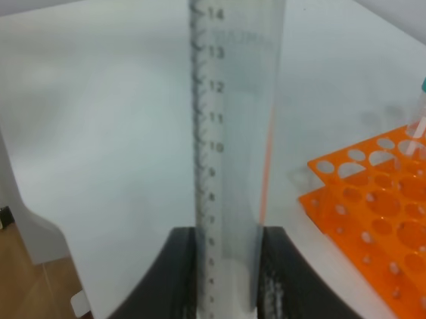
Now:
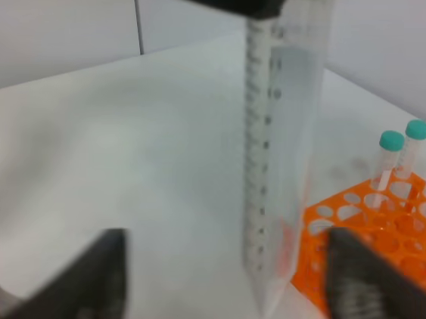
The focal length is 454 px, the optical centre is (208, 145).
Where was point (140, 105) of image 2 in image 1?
[167, 36]
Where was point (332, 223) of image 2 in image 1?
[363, 167]
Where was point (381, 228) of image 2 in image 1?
[414, 175]
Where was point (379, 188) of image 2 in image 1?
[415, 135]
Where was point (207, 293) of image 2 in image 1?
hidden
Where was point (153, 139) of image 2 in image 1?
[180, 73]
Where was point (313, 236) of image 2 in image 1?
[343, 179]
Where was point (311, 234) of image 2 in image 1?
[340, 177]
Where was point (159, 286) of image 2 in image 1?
[182, 218]
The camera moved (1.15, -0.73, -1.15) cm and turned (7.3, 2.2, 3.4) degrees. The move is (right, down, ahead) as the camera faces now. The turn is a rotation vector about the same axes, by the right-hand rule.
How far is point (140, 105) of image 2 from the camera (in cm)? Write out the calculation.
Same point in image 1: (167, 36)
Lens distortion: small
Corrected for the turn = (167, 36) rotated by (-7.3, -2.2, -3.4) degrees = (146, 98)
Disparity in y = 98 - 105 = -7 px, too small to triangulate
Depth by eye ≈ 70.3 cm
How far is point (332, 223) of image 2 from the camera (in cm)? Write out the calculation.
Same point in image 1: (363, 167)
Lens distortion: small
Corrected for the turn = (363, 167) rotated by (-7.3, -2.2, -3.4) degrees = (348, 216)
Disparity in x = 348 - 332 = 16 px
Pixels from centre = 348 - 208 = 140 px
Depth = (focal length * move right - pixels from centre * move ahead) / disparity = (454 * 1.15 - 140 * (-1.15)) / 16 = (522.1 - (-161)) / 16 = 683.1 / 16 = 42.7 cm
